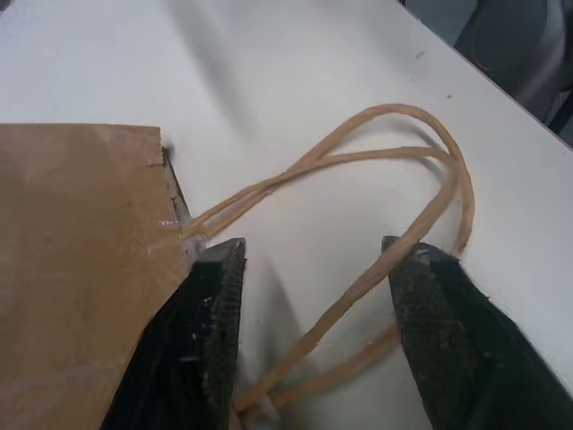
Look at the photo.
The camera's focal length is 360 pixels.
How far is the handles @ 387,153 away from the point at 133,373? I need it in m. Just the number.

0.109

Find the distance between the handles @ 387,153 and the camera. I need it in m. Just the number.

0.133

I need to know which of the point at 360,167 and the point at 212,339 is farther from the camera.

point at 360,167

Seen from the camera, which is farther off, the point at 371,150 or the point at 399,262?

point at 371,150

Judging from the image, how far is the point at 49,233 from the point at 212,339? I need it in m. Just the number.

0.097

